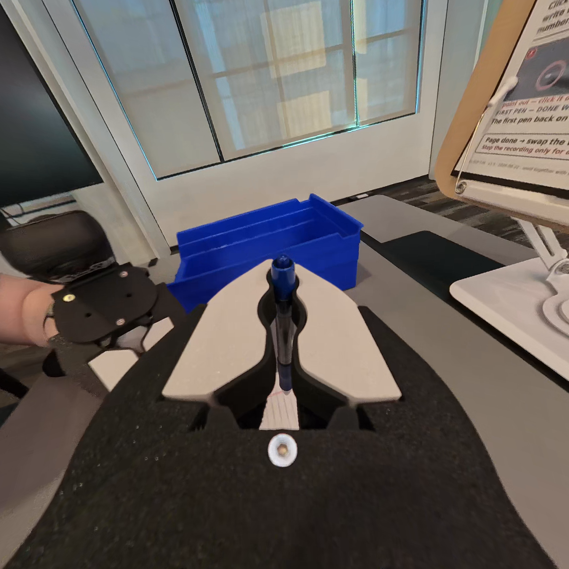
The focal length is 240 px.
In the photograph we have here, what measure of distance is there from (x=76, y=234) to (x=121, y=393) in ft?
0.378

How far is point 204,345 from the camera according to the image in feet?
0.249

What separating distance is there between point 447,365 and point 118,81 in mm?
3057

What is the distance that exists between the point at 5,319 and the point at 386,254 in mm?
552

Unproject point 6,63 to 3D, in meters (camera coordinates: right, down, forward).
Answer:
(-1.167, -0.928, 1.001)

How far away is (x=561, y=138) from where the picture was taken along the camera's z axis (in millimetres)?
177

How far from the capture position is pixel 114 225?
2.323 metres

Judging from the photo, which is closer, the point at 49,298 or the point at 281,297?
the point at 281,297

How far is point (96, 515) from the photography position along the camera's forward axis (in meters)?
0.040

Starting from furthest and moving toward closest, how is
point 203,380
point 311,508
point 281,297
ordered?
1. point 281,297
2. point 203,380
3. point 311,508

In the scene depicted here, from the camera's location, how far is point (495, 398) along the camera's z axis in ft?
0.672

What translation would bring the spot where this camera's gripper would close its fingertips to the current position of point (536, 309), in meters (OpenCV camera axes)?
(0.279, 0.038, 0.121)

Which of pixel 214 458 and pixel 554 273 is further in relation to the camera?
pixel 554 273

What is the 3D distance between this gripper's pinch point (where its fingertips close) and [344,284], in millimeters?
236

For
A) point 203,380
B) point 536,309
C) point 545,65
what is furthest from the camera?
point 536,309

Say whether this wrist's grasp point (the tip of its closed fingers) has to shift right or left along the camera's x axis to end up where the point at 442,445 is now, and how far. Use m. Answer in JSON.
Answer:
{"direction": "right", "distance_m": 0.036}

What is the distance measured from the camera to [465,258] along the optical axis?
370mm

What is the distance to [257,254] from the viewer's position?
0.500 meters

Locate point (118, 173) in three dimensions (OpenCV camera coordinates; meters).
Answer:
(-1.446, -0.965, 2.081)

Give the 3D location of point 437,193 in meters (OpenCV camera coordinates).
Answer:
(1.668, -0.991, 2.596)

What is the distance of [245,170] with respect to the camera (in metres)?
2.565

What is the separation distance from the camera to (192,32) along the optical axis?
2.027 metres

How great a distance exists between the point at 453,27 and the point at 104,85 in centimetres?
323.2

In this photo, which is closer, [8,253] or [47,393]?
[8,253]

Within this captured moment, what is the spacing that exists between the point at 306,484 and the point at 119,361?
193 millimetres

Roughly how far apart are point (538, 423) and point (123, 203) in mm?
2855

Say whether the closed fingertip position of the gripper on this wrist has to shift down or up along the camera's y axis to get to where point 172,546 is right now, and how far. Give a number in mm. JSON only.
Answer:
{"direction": "down", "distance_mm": 51}
